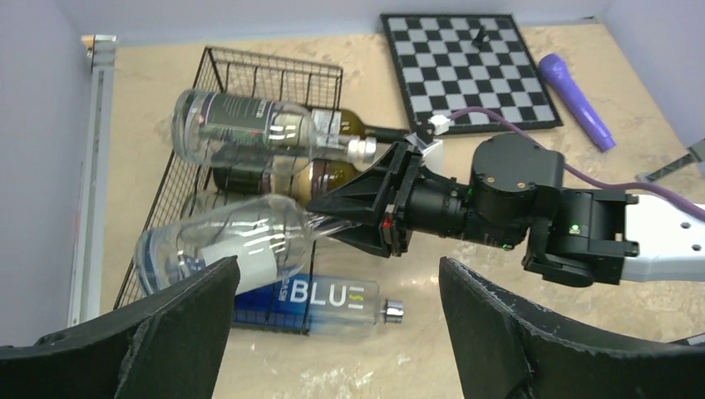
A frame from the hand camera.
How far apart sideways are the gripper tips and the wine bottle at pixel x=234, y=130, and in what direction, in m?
Left: 0.131 m
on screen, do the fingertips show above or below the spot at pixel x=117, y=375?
Above
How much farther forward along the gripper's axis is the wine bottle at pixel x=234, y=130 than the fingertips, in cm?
24.9 cm
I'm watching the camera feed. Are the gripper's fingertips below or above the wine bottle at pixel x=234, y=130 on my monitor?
Below
